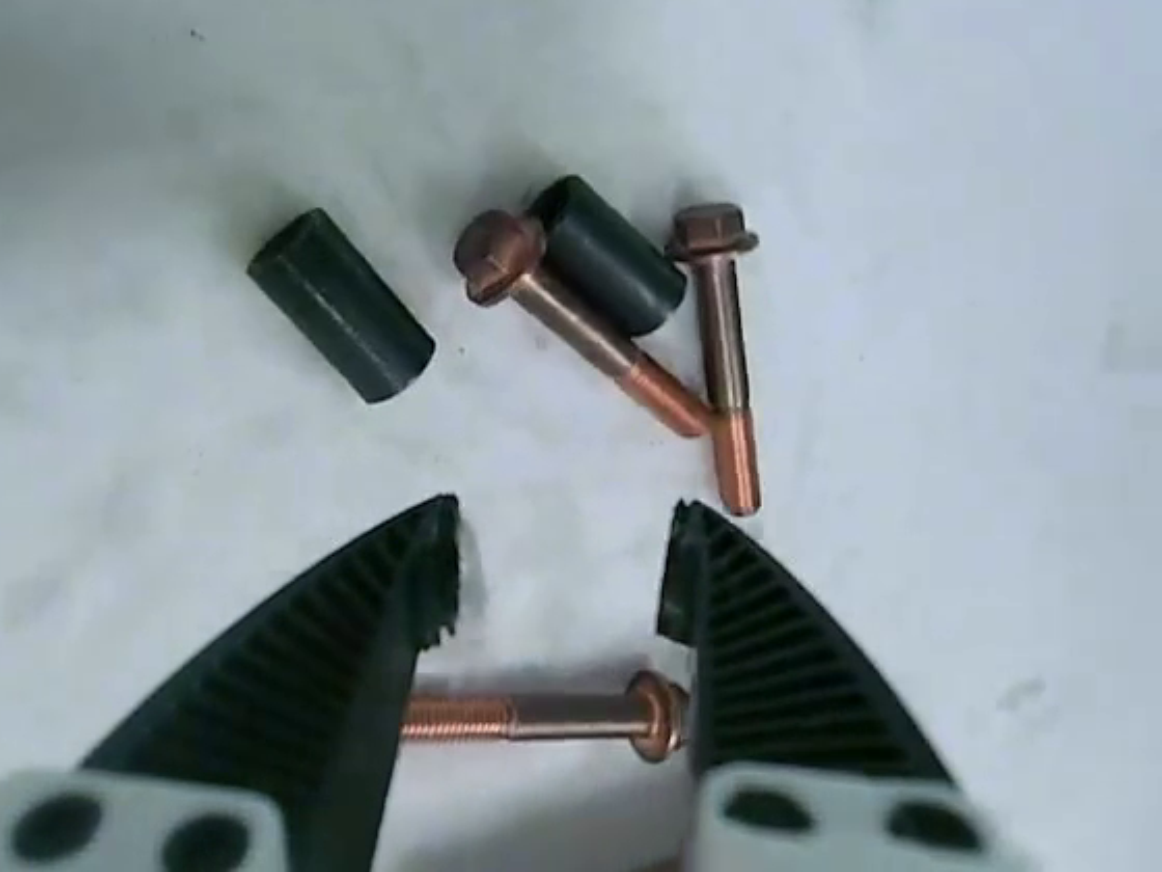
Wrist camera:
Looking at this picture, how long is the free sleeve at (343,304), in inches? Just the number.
1.5
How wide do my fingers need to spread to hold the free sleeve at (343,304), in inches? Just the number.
0.7
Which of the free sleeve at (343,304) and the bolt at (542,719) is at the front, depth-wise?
free sleeve
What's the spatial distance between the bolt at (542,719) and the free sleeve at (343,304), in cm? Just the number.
10.7
